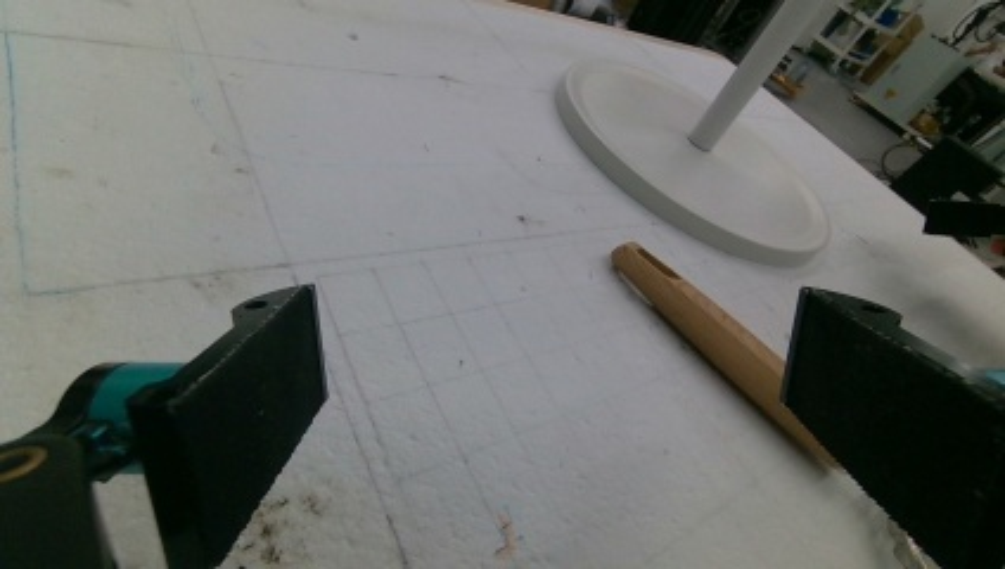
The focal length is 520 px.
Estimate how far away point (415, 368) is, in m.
0.161
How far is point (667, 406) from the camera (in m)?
0.193
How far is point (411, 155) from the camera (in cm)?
23.7
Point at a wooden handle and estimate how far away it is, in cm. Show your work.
Pixel: (745, 361)
Edges: (715, 367), (748, 333)
Apparent span = √((748 − 715)² + (367 − 333)²) = 47 px
Physical span ≈ 1.9 cm
Depth = focal length × physical span / apparent span = 520 × 1.9 / 47 = 21.0 cm
